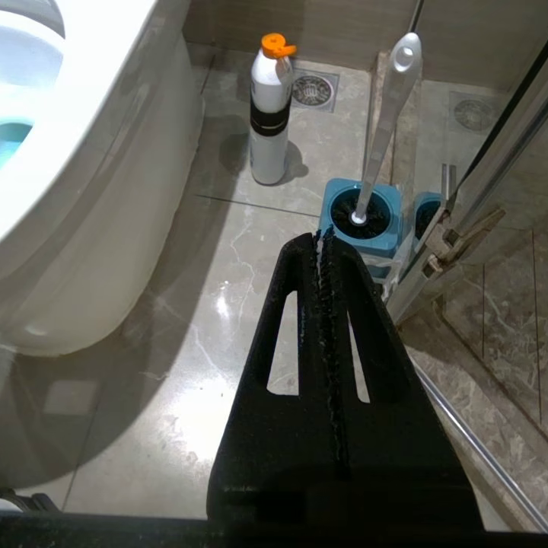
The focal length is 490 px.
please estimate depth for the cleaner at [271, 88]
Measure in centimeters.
The cleaner at [271, 88] sits about 67.0 cm away.

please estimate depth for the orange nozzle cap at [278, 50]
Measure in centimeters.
The orange nozzle cap at [278, 50] sits about 62.9 cm away.

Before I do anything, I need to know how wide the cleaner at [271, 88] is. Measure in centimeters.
Maybe 5.6 cm.

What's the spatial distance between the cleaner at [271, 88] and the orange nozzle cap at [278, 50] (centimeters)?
It's about 5.4 cm.

